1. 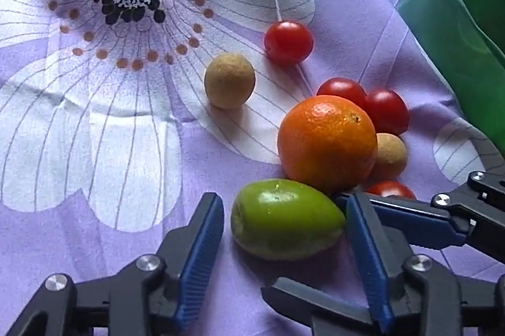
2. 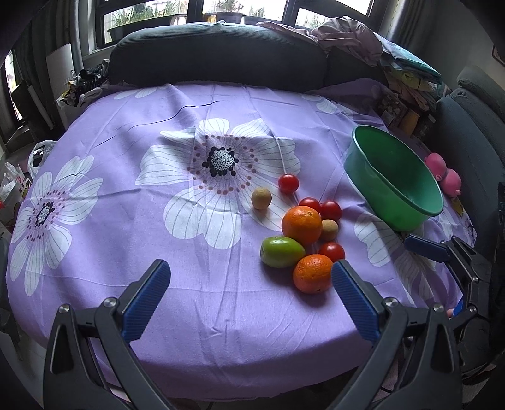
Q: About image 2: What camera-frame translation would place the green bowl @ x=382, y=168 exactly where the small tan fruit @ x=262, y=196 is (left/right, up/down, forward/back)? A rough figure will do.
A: left by 261 mm, down by 68 mm and back by 101 mm
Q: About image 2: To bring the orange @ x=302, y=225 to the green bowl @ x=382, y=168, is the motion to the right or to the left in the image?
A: right
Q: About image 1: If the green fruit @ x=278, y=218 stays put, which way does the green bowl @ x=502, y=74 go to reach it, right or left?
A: left
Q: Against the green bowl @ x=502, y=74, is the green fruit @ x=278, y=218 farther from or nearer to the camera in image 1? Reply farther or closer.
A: closer
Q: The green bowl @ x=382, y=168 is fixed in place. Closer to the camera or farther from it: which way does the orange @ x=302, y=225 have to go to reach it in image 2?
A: farther
